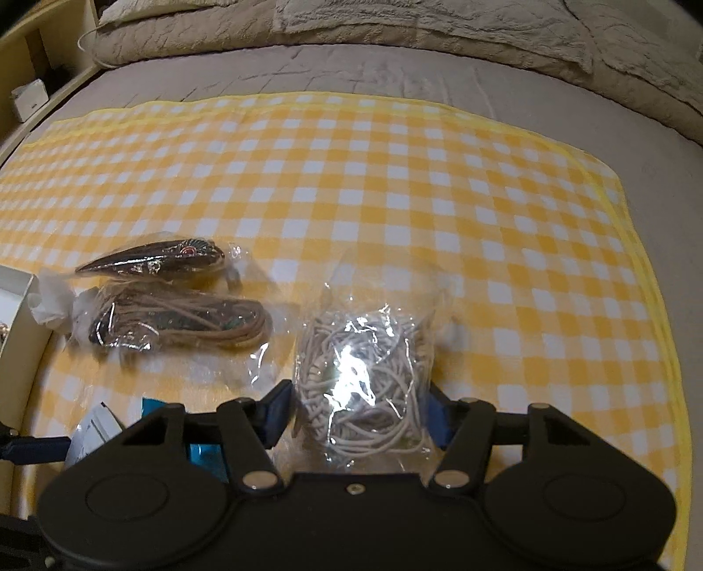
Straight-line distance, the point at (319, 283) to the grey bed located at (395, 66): 44 cm.
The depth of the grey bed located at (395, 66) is 43 cm.
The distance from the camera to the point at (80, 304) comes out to 16 cm.
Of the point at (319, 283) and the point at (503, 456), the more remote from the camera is the point at (319, 283).
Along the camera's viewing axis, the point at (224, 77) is 41 cm out.
